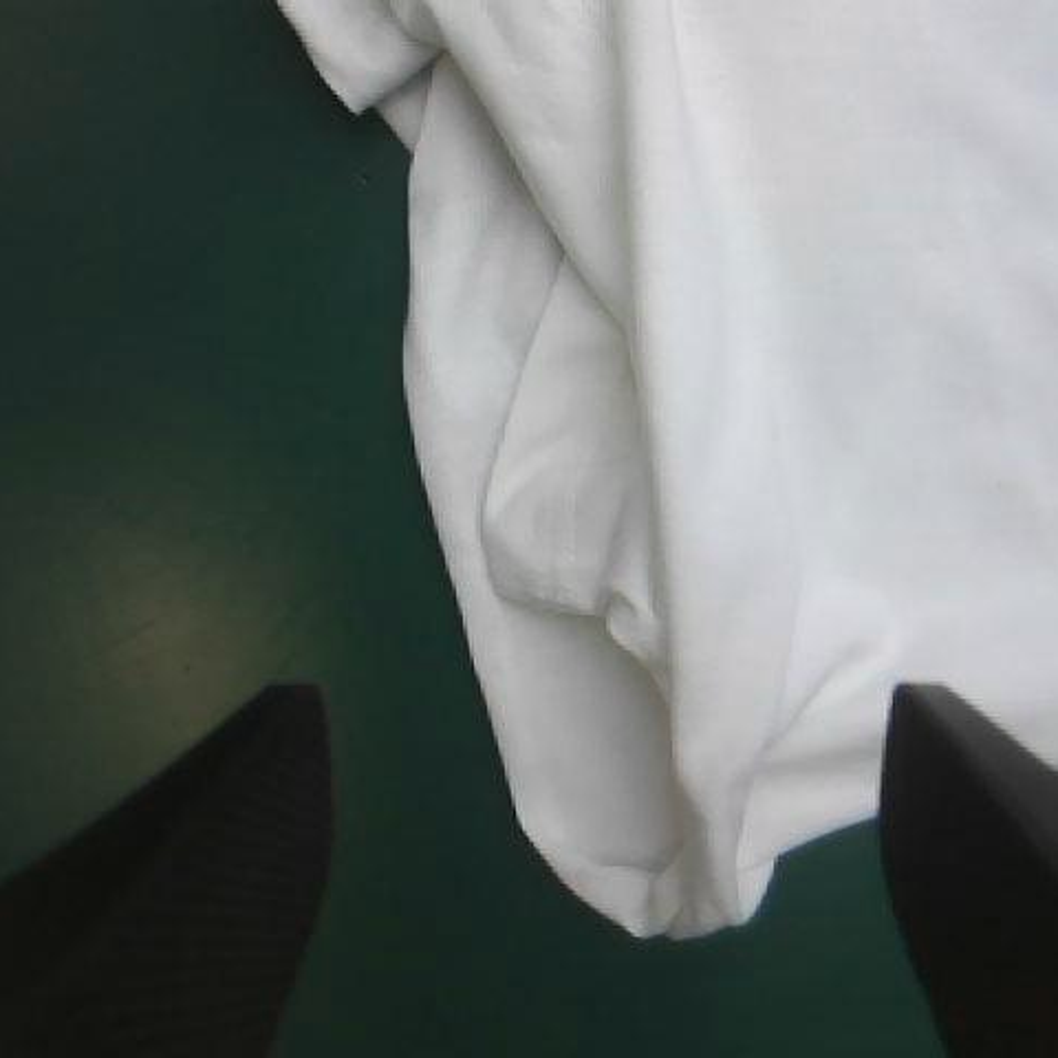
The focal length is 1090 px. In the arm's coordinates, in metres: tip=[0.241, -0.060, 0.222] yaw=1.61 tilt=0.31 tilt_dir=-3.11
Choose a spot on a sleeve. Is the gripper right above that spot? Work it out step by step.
Sleeve: at (571, 730)
Where the gripper would land: (610, 582)
Error right in the image ≈ -0.011 m
Error up in the image ≈ -0.041 m
Image right, in the arm's axes = (cos(yaw), sin(yaw)) = (cos(1.61), sin(1.61)) = (-0.039, 0.999)
Image up, in the arm's axes = (-sin(yaw), cos(yaw)) = (-0.999, -0.039)
Move = error right × image right + error up × image up = -0.011 × (-0.039, 0.999) + (-0.041) × (-0.999, -0.039) = (0.041, -0.009) m
New position = tip + move = (0.241, -0.060) + (0.041, -0.009) = (0.282, -0.069) m
Distance to move = √(0.041² + (-0.009)²) = 0.042 m
Lined up (within 0.02 m)? 0.042 ≥ 0.02, so no
